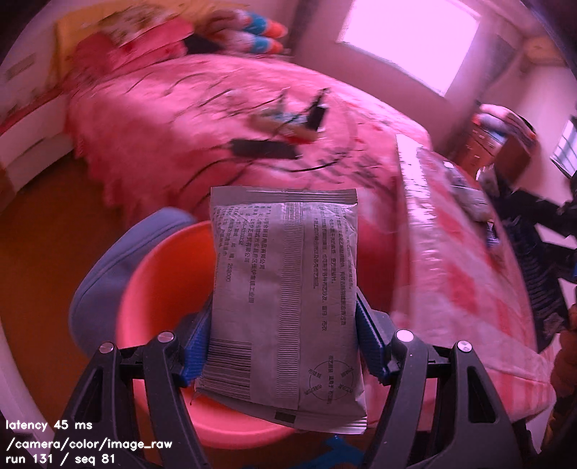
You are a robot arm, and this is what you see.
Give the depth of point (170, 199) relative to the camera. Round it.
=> 0.36 meters.
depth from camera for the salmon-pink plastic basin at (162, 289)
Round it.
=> 0.19 meters.
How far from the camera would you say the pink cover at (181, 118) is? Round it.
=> 0.42 meters.
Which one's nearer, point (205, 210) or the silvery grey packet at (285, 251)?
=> The silvery grey packet at (285, 251).
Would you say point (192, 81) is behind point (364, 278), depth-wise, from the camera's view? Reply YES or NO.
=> YES.
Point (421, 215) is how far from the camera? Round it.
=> 0.24 meters.
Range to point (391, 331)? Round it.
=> 0.08 meters.
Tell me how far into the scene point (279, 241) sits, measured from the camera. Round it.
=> 0.11 meters.
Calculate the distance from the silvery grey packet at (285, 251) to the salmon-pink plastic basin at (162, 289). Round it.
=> 0.16 meters.
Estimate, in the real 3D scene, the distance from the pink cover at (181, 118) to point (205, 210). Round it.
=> 0.27 meters.
